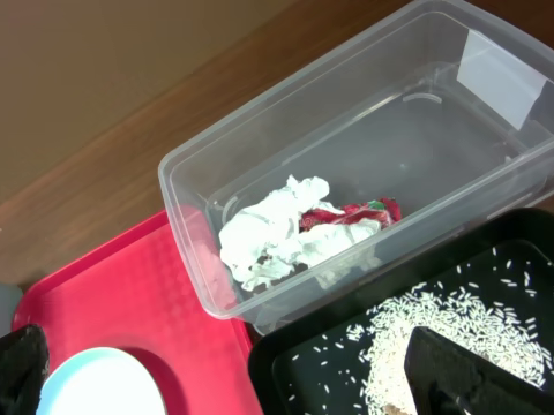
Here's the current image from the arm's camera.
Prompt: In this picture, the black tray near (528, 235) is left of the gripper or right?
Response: Right, no doubt.

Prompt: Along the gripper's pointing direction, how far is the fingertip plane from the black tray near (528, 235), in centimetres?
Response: Estimated 20.0 cm.

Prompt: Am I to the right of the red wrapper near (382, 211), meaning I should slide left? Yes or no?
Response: no

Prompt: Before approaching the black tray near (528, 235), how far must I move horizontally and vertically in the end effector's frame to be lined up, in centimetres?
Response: To center the black tray near (528, 235) on the tool axis, the gripper moves 24.9 cm to the right and 7.8 cm down.

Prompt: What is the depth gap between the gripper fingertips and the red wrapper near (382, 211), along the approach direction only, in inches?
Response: 9.5 in along the approach axis.

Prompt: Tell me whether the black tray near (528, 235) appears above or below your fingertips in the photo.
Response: The black tray near (528, 235) appears above the fingertips in the photo.

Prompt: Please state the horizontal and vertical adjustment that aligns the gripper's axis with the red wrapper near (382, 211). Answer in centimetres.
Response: It's 14.2 cm to the right and 7.6 cm down.

